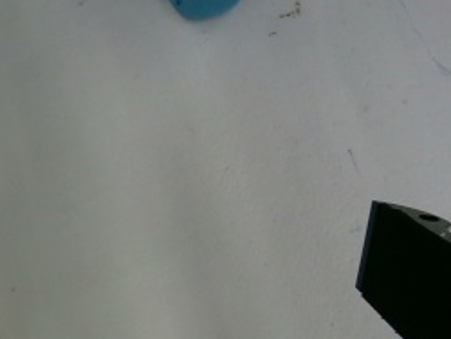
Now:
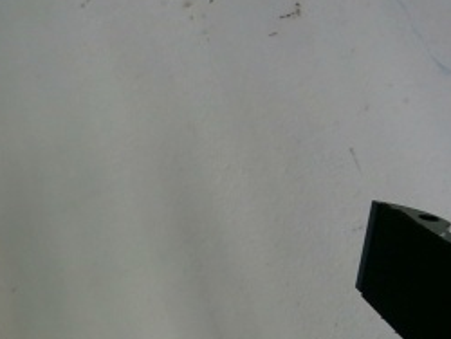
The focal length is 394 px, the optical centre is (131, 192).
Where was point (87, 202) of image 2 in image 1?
[86, 203]
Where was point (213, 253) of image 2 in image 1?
[211, 253]
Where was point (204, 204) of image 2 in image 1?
[203, 205]
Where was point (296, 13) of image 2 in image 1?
[296, 12]
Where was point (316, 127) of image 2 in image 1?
[315, 127]
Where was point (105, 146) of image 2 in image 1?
[104, 147]
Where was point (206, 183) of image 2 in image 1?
[205, 183]
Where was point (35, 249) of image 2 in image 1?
[34, 249]
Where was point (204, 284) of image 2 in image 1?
[202, 284]
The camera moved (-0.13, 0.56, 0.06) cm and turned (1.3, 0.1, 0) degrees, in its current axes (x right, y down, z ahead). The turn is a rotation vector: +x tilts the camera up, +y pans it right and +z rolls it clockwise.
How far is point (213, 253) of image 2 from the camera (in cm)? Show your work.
Match in image 1: (211, 253)
Lens distortion: small
Corrected for the turn = (211, 253) rotated by (-1.3, -0.1, 0) degrees = (211, 262)
Shift in y = 262 - 253 = 9 px, too small to triangulate
Depth ~ 23.0 cm
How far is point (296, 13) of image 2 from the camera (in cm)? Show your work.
Match in image 1: (296, 12)
Lens distortion: small
Corrected for the turn = (296, 12) rotated by (-1.3, -0.1, 0) degrees = (294, 23)
Shift in y = 23 - 13 = 10 px
Pixels from centre = 23 - 192 = -169 px
Depth = (focal length * move down - pixels from centre * move ahead) / shift = (394 * 0.56 - (-169) * 0.06) / 10 = (220.64 - (-10.14)) / 10 = 230.78 / 10 = 23.1 cm
